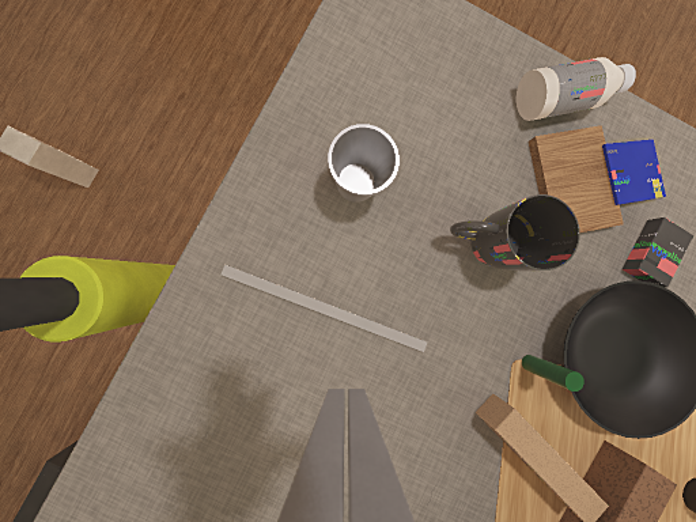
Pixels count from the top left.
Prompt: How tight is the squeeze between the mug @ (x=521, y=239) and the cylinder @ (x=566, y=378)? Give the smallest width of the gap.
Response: ~10.4 cm

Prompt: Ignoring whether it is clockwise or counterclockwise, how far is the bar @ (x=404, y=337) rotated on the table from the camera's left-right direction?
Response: ~21 deg

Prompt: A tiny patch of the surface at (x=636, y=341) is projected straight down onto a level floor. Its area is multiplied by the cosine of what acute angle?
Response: ~0 deg

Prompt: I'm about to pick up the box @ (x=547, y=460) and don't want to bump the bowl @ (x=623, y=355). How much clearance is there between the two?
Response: ~5.4 cm

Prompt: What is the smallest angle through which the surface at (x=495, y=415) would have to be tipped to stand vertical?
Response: ~0 deg

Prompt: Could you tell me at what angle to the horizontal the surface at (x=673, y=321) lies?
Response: ~43 deg

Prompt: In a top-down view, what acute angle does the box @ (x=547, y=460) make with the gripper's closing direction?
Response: ~46 deg

